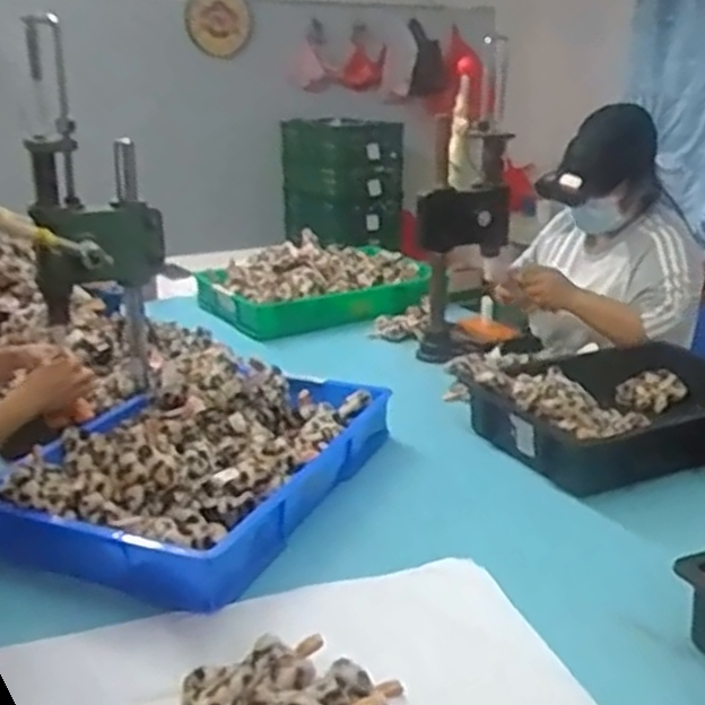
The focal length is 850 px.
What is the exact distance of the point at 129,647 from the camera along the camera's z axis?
905 mm

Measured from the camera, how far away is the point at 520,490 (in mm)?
1214

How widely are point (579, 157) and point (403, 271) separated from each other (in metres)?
0.58

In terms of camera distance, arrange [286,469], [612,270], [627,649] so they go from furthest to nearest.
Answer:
1. [612,270]
2. [286,469]
3. [627,649]

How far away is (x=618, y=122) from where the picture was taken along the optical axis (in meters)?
1.76

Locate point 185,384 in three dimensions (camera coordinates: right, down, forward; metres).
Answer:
(-0.262, 0.051, 1.325)

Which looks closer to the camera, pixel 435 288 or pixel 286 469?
pixel 286 469

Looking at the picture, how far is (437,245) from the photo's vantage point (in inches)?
69.33

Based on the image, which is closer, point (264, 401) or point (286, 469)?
point (286, 469)

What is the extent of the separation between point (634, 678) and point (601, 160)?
3.766ft

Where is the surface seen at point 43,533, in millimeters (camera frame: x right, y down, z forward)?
(-373, 219, 1020)

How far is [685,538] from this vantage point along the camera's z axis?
1056 mm

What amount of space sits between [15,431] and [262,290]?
2.808 ft

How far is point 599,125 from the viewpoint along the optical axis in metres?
1.82

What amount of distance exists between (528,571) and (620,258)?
3.174ft

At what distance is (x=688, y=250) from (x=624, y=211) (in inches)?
6.18

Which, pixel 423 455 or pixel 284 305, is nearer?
pixel 423 455

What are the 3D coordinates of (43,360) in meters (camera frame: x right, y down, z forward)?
(-0.528, 0.014, 1.440)

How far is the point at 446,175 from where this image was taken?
1.80 meters

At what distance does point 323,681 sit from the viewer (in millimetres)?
775

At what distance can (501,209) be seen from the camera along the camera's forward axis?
1.70 m

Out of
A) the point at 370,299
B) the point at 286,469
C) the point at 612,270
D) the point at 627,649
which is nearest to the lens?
the point at 627,649

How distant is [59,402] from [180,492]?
0.38 metres
